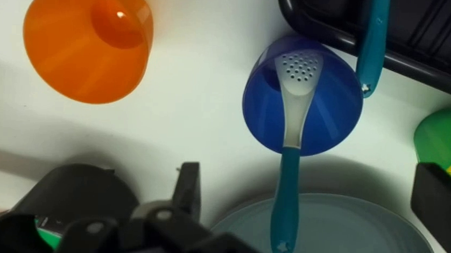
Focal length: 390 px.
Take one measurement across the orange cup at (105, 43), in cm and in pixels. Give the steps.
Actual span ~ 8.0 cm
Endpoints: (24, 43), (151, 43)
Span in the image = 151 - 24 = 127 px
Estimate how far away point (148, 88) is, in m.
0.34
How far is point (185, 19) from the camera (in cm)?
31.3
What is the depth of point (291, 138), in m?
0.27
